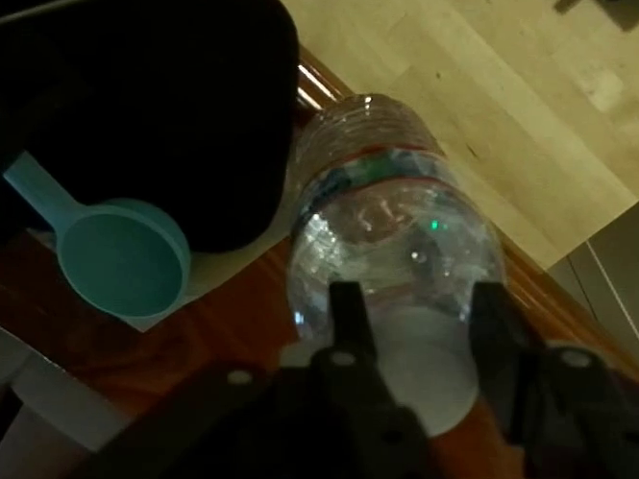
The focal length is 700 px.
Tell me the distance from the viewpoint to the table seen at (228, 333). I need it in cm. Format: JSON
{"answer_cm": 44.5}
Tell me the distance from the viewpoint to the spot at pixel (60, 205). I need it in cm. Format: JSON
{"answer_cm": 35.3}
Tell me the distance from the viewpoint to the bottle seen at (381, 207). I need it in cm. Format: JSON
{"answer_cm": 19.4}
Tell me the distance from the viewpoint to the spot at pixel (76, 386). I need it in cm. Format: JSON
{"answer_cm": 126.4}
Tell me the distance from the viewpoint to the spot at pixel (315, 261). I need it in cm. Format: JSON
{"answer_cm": 19.4}
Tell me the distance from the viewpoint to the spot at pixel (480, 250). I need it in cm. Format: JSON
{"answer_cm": 18.9}
